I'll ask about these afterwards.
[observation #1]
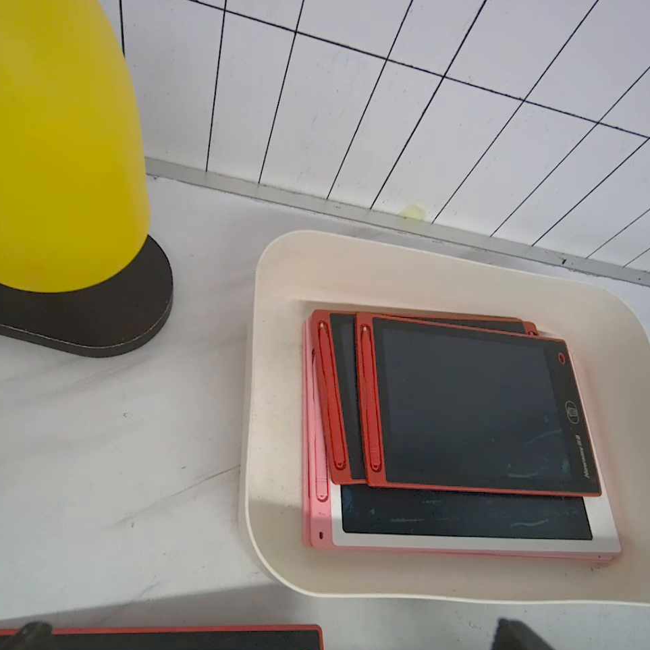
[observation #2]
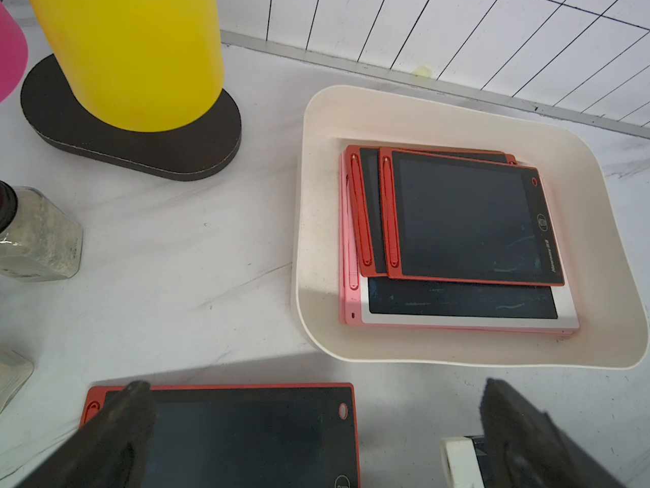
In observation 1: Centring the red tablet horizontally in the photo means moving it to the left.
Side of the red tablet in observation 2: right.
